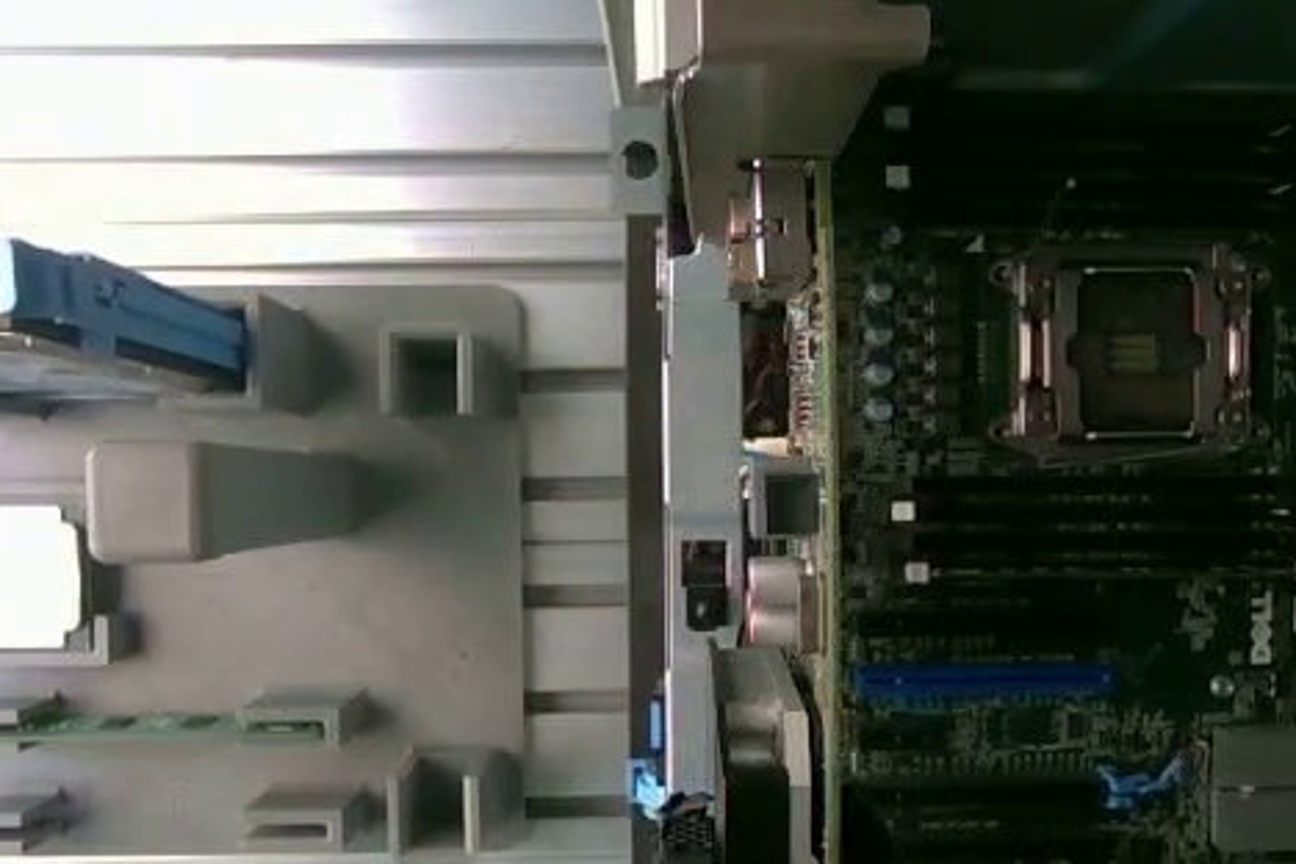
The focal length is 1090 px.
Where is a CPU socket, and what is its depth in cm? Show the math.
Pixel: (1131, 336)
Endpoints: (1014, 353), (1250, 353)
Span in pixels = 1250 - 1014 = 236 px
Physical span ≈ 8.5 cm
Distance = focal length × physical span / span in pixels = 1090 × 8.5 / 236 = 39.3 cm
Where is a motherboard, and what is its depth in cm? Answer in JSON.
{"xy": [1175, 372], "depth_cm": 38.7}
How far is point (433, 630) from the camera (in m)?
0.40
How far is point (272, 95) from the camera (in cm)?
39.6
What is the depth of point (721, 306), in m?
0.24
